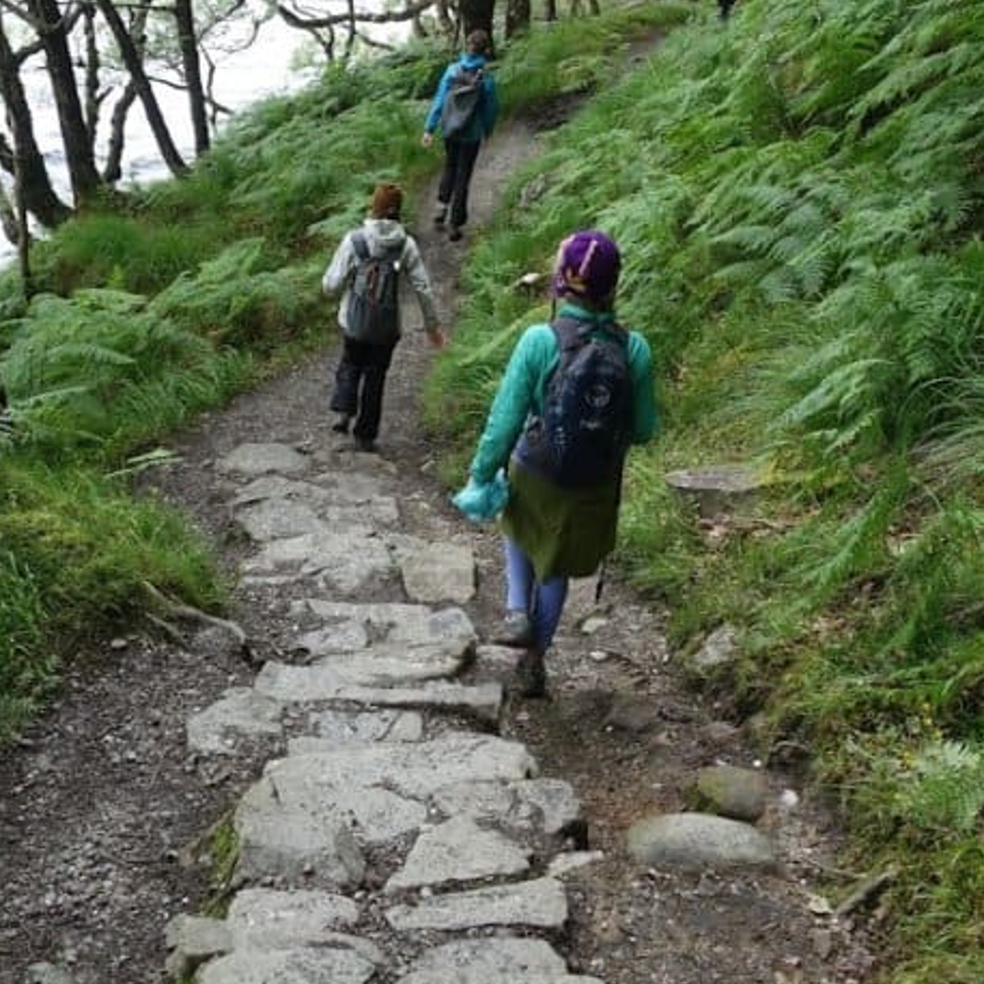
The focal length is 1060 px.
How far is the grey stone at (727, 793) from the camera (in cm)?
381.6
